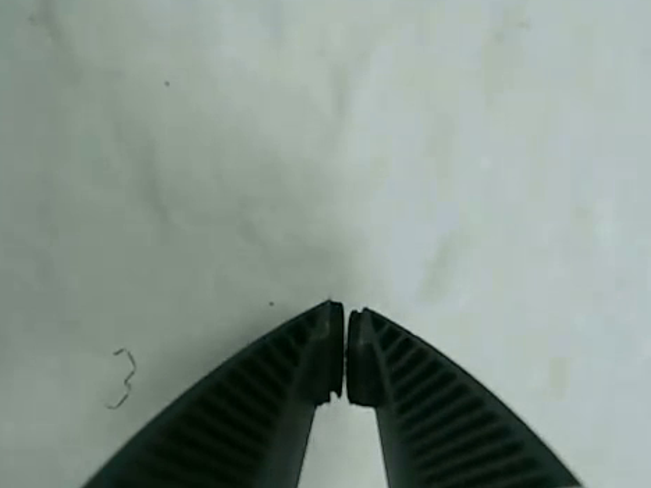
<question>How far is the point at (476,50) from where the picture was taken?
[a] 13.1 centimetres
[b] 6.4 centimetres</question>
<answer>[a]</answer>
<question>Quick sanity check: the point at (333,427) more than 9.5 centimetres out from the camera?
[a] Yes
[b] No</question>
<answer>[a]</answer>
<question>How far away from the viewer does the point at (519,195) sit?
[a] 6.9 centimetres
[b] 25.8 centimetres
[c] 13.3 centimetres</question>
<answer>[c]</answer>
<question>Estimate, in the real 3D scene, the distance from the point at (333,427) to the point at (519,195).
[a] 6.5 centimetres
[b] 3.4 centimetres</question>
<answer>[a]</answer>
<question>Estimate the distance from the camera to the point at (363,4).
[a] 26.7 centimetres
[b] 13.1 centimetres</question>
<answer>[b]</answer>
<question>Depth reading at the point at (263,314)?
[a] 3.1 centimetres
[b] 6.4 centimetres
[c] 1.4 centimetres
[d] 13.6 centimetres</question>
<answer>[d]</answer>
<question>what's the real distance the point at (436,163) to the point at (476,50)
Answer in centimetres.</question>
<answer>2.5 centimetres.</answer>
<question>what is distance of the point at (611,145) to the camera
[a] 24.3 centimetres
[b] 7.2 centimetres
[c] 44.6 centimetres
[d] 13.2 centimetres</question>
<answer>[d]</answer>
